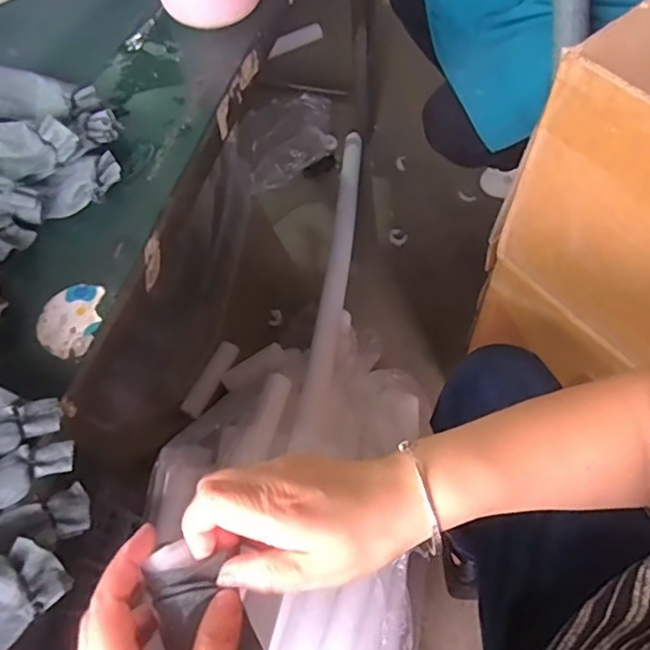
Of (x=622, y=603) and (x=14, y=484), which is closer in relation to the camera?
(x=622, y=603)

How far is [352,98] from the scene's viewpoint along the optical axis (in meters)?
1.45

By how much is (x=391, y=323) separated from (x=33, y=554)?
95.5 cm

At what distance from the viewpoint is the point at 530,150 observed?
60.7cm

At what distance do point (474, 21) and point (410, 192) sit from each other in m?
0.57

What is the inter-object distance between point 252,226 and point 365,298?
34.2 cm

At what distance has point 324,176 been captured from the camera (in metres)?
1.50

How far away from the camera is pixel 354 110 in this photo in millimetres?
1471

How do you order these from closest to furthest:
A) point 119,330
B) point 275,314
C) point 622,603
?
1. point 622,603
2. point 119,330
3. point 275,314

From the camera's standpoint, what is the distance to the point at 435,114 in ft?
2.91

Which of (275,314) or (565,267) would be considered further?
(275,314)

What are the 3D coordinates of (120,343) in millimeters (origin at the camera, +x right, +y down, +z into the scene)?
(-366, 34, 1026)

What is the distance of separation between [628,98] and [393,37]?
1092mm

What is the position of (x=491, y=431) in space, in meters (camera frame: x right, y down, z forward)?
(0.098, 0.063, 0.336)

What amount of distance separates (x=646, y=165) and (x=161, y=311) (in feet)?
2.82

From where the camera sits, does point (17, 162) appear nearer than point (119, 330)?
Yes

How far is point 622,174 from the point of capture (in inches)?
20.72

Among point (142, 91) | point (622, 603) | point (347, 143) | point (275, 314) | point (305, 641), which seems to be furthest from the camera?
point (347, 143)

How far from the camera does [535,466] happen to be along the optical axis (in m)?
0.33

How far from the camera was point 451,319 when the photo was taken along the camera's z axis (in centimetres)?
115.8

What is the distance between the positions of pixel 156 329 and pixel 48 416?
0.70 metres

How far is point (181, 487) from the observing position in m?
0.90

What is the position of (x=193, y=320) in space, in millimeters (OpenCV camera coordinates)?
(-276, -9, 1198)
